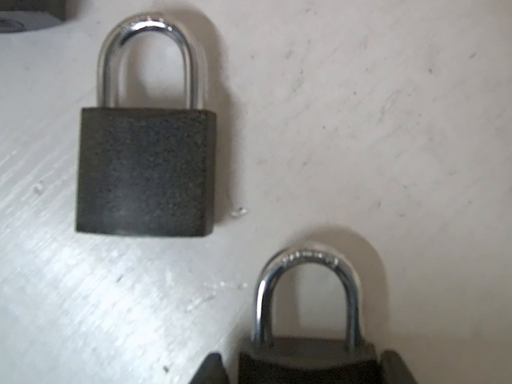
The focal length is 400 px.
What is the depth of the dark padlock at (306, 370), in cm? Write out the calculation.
True size ~ 3.2 cm
Edges: (238, 370), (379, 372)
Size in the image = sqrt((379 - 238)**2 + (372 - 370)**2) = 141 px
Depth = focal length * true size / size in the image = 400 * 3.2 / 141 = 9.1 cm
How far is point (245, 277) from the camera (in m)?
0.10
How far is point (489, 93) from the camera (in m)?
0.10
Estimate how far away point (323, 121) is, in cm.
10.2
